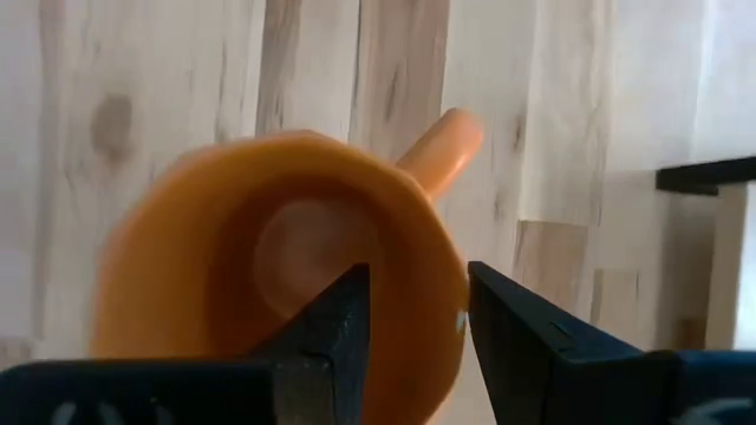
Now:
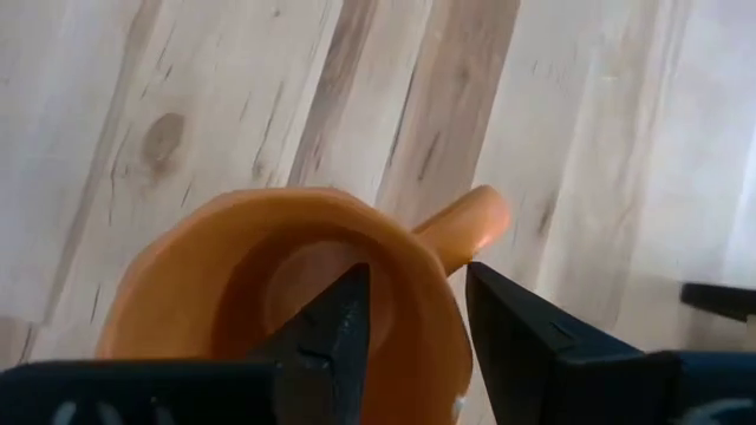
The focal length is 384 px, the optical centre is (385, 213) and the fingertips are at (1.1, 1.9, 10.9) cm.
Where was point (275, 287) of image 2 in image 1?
[264, 253]
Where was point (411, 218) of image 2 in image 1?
[387, 156]
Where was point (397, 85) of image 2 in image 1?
[346, 21]
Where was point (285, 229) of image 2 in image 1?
[264, 186]
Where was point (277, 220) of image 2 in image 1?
[253, 176]
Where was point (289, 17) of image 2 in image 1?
out of view
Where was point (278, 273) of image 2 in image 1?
[264, 237]
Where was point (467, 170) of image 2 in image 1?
[433, 98]
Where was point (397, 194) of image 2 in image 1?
[368, 133]
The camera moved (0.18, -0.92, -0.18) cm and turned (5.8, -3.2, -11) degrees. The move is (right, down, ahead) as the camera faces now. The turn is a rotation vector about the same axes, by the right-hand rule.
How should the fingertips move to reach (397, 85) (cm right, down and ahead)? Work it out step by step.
In image 1: (346, 21)
Lens distortion: small, but there's too little parallax to triangulate reliably
Estimated depth: about 19.3 cm
Right of the camera = (x - centre x) * depth / focal length = (397 - 385) * 19.3 / 384 = 0.6 cm
Down from the camera = (y - centre y) * depth / focal length = (85 - 213) * 19.3 / 384 = -6.4 cm
From the fingertips = (right, down, depth) - fingertips = (0.6, -6.4, 19.3) - (1.1, 1.9, 10.9) = (-0.5, -8.3, 8.4) cm
Would closing now pinch that exact spot? no
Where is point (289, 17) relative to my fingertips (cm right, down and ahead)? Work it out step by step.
In image 1: out of view, so can't triangulate
Estimated depth: about 19.4 cm
Right of the camera = (x - centre x) * depth / focal length = (289 - 385) * 19.4 / 384 = -4.8 cm
Down from the camera = (y - centre y) * depth / focal length = (17 - 213) * 19.4 / 384 = -9.9 cm
From the fingertips = (right, down, depth) - fingertips = (-4.8, -9.9, 19.4) - (1.1, 1.9, 10.9) = (-5.9, -11.8, 8.5) cm
Would closing now pinch that exact spot? no
